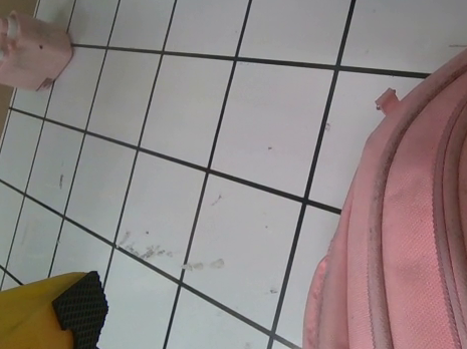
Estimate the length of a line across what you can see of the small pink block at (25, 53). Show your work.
Actual size ≈ 8.7 cm
Edge pixels: (13, 87), (38, 19)
Size in the image = √((38 - 13)² + (87 - 19)²) = 72 px
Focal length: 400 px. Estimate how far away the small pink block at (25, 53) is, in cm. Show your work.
Depth = focal length × actual size / size in the image = 400 × 8.7 / 72 = 48.3 cm
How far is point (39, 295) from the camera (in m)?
0.078
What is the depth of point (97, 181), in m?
0.427
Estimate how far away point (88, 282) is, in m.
0.088
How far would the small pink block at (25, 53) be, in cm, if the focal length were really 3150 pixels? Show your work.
Depth = focal length × actual size / size in the image = 3150 × 8.7 / 72 = 380.6 cm
